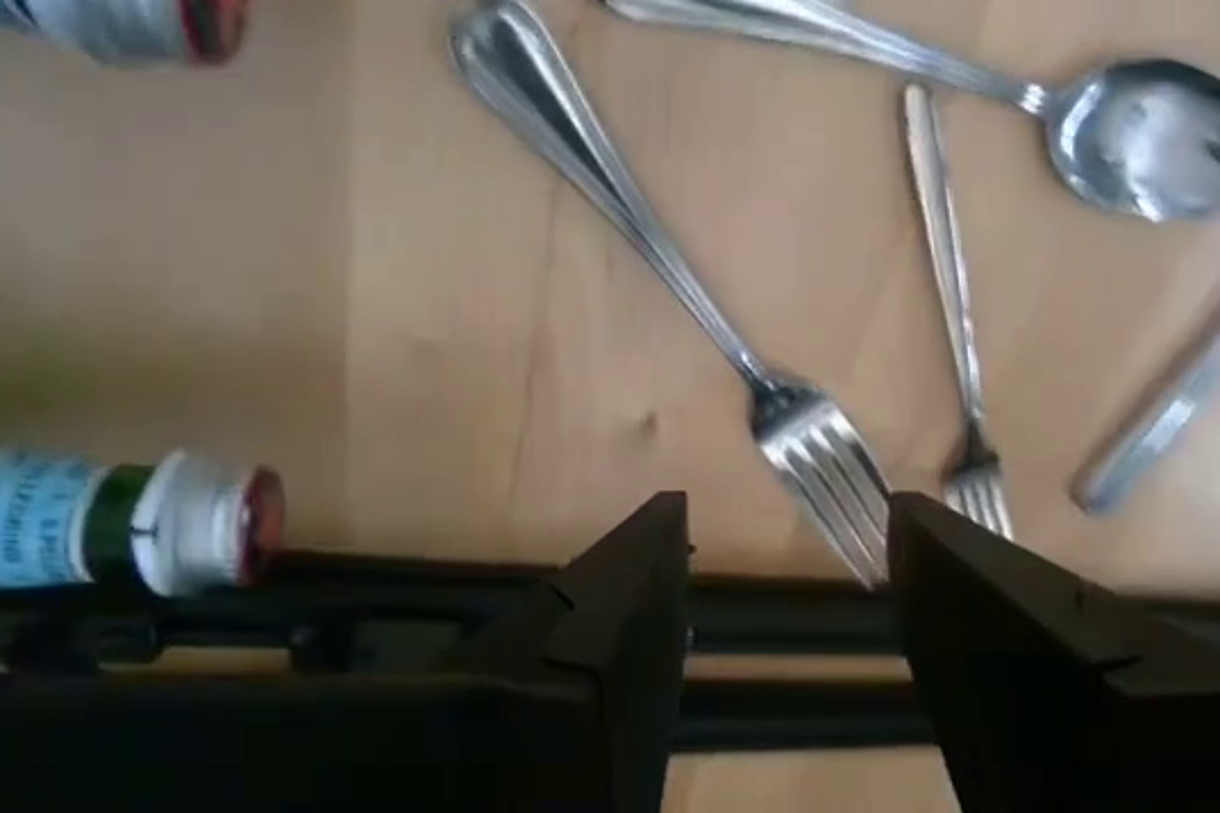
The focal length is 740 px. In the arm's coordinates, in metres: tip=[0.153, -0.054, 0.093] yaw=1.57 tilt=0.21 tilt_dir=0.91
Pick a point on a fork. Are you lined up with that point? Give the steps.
Fork: at (669, 264)
Spot straight below the gripper: (685, 293)
Gap right in the image ≈ -0.004 m
Gap up in the image ≈ 0.009 m
Image right, in the arm's axes = (cos(yaw), sin(yaw)) = (cos(1.57), sin(1.57)) = (0.001, 1.000)
Image up, in the arm's axes = (-sin(yaw), cos(yaw)) = (-1.000, 0.001)
Move = gap right × image right + gap up × image up = -0.004 × (0.001, 1.000) + 0.009 × (-1.000, 0.001) = (-0.009, -0.004) m
New position = tip + move = (0.153, -0.054) + (-0.009, -0.004) = (0.144, -0.058) m
Distance to move = √((-0.009)² + (-0.004)²) = 0.010 m
Lined up (within 0.02 m)? 0.010 < 0.02, so yes
